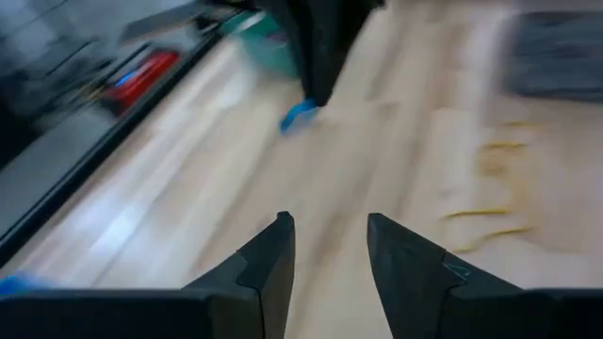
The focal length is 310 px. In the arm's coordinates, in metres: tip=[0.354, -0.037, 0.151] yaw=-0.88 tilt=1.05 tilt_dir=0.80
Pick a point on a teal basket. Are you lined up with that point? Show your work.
Teal basket: pixel (268, 52)
Spot straight below the gripper: (355, 331)
Gap right in the image ≈ -0.081 m
Gap up in the image ≈ 0.342 m
Image right, in the arm's axes = (cos(yaw), sin(yaw)) = (cos(-0.88), sin(-0.88)) = (0.637, -0.771)
Image up, in the arm's axes = (-sin(yaw), cos(yaw)) = (0.771, 0.637)
Move = gap right · image right + gap up · image up = -0.081 · (0.637, -0.771) + 0.342 · (0.771, 0.637) = (0.212, 0.280) m
Goal = tip + move = (0.354, -0.037) + (0.212, 0.280) = (0.566, 0.243) m
Distance to move = √(0.212² + 0.280²) = 0.351 m
Lined up (within 0.02 m)? 0.351 ≥ 0.02, so no
